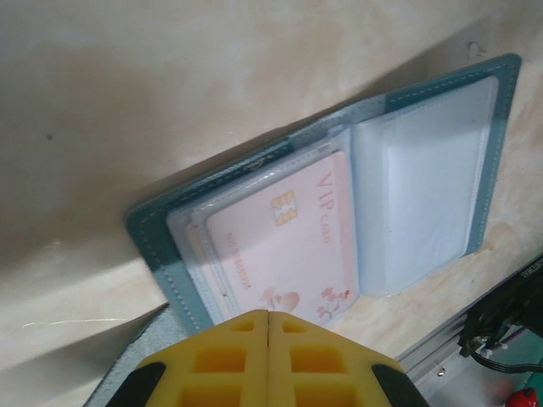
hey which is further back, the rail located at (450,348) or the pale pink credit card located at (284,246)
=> rail
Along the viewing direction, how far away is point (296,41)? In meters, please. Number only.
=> 0.100
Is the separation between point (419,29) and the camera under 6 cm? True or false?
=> False
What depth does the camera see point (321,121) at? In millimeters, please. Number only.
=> 115
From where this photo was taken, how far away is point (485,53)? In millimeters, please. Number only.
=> 152
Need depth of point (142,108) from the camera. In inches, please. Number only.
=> 3.4
